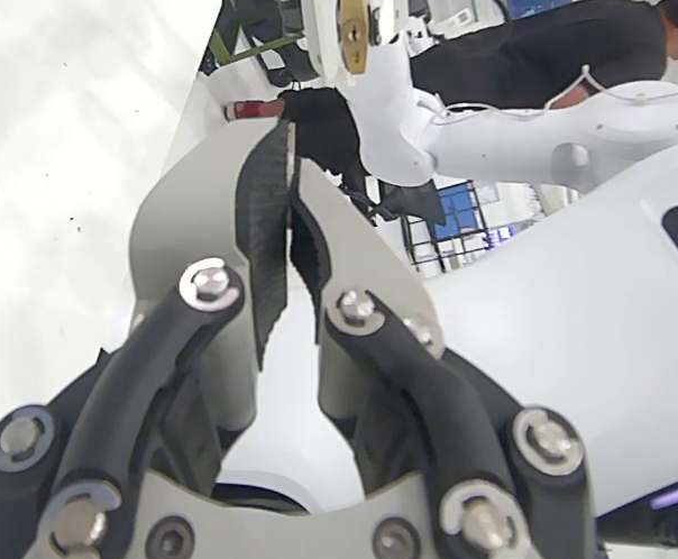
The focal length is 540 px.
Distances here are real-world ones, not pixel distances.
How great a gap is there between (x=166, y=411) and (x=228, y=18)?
7.429 feet

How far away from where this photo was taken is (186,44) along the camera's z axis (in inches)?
23.29

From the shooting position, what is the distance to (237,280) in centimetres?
9.1

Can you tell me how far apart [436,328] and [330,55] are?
222 mm

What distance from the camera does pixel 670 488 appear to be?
0.360 metres

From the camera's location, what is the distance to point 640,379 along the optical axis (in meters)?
0.357

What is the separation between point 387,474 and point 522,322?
34.8 centimetres

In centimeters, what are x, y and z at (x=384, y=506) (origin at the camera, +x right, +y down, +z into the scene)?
(0.5, 2.7, 7.0)

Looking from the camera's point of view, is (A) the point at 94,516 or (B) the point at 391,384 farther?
(B) the point at 391,384

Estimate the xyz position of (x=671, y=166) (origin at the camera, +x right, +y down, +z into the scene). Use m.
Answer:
(0.257, -0.085, 0.416)

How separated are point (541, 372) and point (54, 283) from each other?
1.086 feet

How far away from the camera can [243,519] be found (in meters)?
0.068

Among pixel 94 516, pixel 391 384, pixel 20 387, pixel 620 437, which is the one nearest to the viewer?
pixel 94 516

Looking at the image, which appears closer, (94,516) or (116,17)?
(94,516)

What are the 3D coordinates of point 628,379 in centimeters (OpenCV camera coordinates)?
(18.0, 6.1, 36.1)

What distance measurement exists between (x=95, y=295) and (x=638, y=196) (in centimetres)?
41.1

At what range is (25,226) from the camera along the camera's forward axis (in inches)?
12.72

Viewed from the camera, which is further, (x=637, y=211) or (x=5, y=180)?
(x=637, y=211)

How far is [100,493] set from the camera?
0.066 m

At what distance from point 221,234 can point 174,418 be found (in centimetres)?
3.2

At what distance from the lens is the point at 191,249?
9.6cm

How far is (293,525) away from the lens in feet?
0.222

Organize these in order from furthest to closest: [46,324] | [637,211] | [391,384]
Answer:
[637,211]
[46,324]
[391,384]
